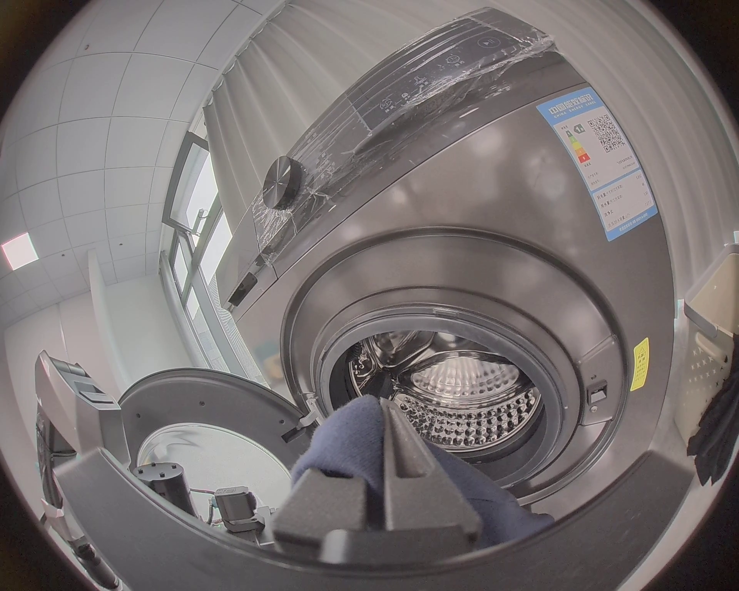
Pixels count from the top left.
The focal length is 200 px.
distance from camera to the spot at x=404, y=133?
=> 131 millimeters
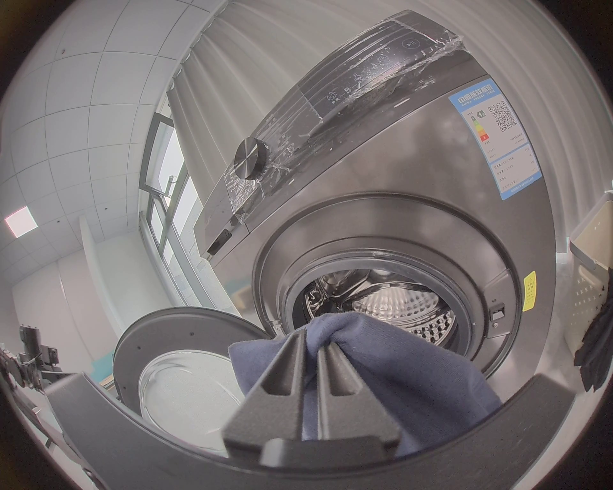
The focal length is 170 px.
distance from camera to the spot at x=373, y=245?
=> 192 millimeters
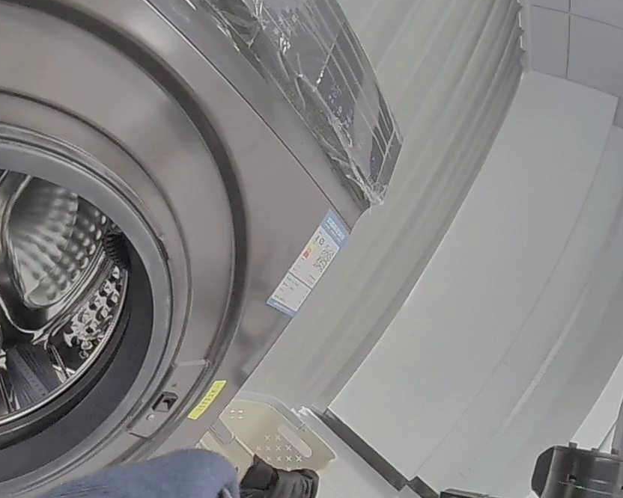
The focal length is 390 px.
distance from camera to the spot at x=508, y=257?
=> 2409 millimeters
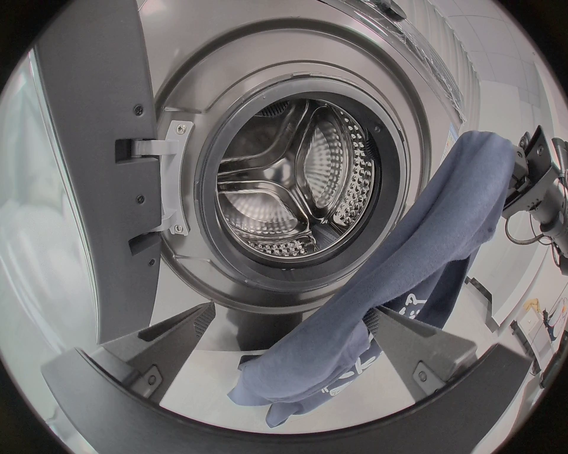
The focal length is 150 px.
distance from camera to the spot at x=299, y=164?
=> 468 millimeters
